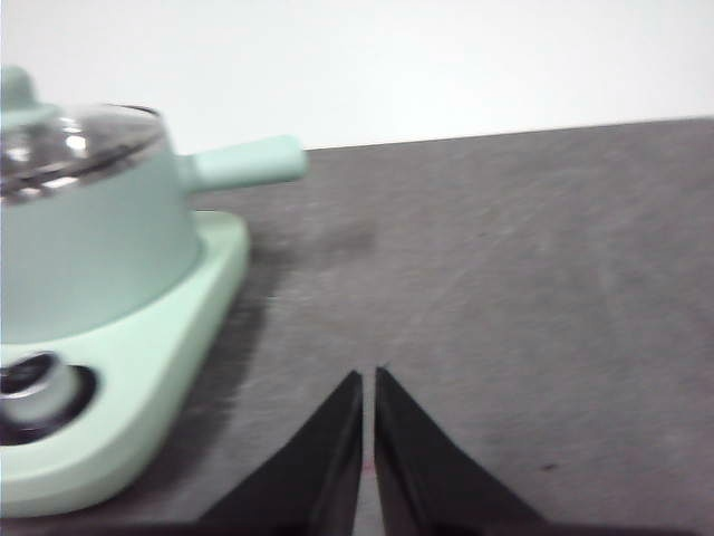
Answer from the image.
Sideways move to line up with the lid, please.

155 mm to the left.

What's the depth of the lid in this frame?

263 mm.

